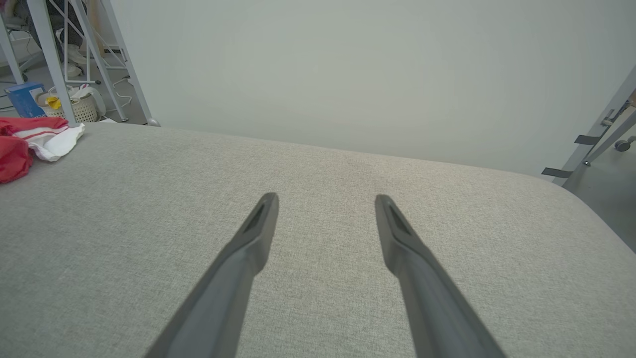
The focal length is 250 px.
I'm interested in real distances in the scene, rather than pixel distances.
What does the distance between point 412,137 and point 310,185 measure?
1.109 ft

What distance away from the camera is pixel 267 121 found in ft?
2.101

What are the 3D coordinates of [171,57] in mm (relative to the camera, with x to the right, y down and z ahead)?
(-365, -304, 608)

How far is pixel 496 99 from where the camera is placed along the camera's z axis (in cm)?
46.6

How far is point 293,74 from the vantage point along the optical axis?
549 mm

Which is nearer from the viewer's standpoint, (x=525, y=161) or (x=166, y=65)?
(x=525, y=161)

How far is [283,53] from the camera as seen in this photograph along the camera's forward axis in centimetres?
52.8

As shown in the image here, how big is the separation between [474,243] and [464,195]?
0.290 feet

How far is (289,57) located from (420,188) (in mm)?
390

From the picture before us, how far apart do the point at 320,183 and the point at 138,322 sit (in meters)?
0.231

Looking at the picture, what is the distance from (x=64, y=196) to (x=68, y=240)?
3.45 inches

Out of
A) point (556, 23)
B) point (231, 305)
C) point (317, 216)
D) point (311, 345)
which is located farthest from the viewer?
point (556, 23)

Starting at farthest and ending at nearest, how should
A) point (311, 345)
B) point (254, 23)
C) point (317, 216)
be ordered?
point (254, 23)
point (317, 216)
point (311, 345)

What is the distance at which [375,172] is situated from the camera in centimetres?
36.5

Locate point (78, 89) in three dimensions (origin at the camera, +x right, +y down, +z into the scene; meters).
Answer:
(-1.181, -0.437, 1.167)

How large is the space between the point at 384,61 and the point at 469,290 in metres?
0.423

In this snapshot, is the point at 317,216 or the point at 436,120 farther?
the point at 436,120

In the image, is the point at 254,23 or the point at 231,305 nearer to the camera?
the point at 231,305

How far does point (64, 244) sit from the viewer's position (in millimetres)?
242

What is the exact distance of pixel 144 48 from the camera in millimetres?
615

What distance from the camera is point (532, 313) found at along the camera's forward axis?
0.691 feet

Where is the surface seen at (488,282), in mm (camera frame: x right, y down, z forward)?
(167, 102, 233)

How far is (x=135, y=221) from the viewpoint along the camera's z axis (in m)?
0.267
